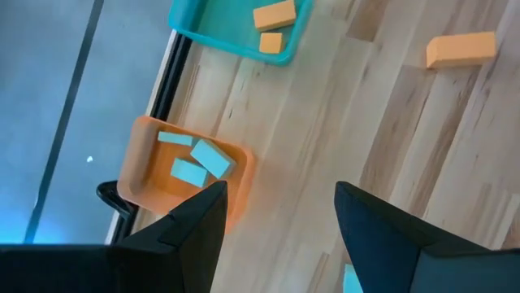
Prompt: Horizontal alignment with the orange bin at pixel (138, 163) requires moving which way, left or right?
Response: Pretty sure it's left.

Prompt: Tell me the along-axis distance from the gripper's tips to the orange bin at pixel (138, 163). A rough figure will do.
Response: 28 centimeters in the pointing direction.

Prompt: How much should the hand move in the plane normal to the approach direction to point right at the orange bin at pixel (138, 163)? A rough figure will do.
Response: It's 20 centimeters to the left and 11 centimeters down in the gripper's frame.

